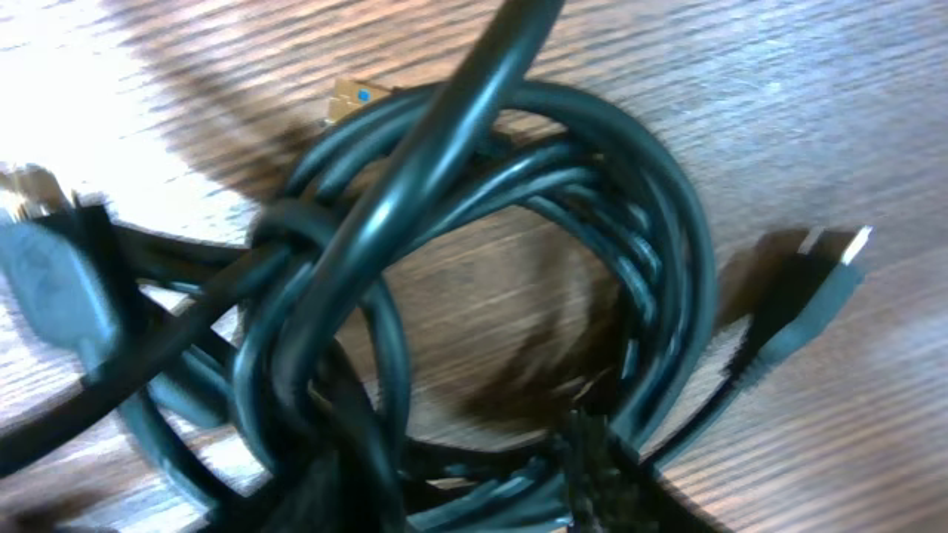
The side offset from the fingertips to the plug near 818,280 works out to 9.4 centimeters right.
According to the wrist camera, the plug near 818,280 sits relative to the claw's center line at 1.2 centimeters up.
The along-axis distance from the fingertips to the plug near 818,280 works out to 4.5 centimeters.
